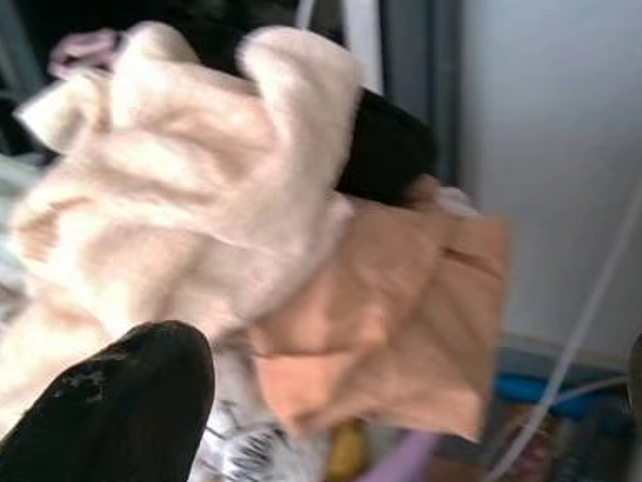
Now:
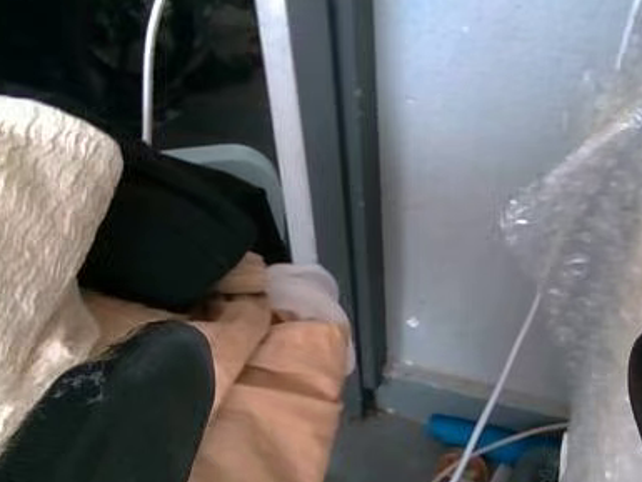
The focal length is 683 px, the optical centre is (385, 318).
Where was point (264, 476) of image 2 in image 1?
[460, 331]
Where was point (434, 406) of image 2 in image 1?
[504, 363]
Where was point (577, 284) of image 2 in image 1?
out of view
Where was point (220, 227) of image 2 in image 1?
[414, 141]
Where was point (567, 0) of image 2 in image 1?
out of view
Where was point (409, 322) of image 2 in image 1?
hidden
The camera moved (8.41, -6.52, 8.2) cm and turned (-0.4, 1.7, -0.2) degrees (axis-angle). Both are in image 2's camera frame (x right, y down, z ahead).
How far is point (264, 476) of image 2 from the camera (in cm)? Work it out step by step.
Match in image 1: (460, 331)
Lens distortion: small
Corrected for the turn = (460, 331) rotated by (0.4, -1.7, 0.2) degrees = (440, 326)
Disparity in x = 440 - 264 = 176 px
Pixels from centre = 440 - 385 = 55 px
Depth = (focal length · move right - pixels from centre · move ahead) / disparity = (683 · 8.41 - 55 · 8.2) / 176 = (5744.03 - 451) / 176 = 5293.03 / 176 = 30.1 cm
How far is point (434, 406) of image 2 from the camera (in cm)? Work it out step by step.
Match in image 1: (504, 363)
Lens distortion: small
Corrected for the turn = (504, 363) rotated by (0.4, -1.7, 0.2) degrees = (483, 358)
Disparity in x = 483 - 434 = 49 px
Pixels from centre = 483 - 385 = 98 px
Depth = (focal length · move right - pixels from centre · move ahead) / disparity = (683 · 8.41 - 98 · 8.2) / 49 = (5744.03 - 803.6) / 49 = 4940.43 / 49 = 100.8 cm
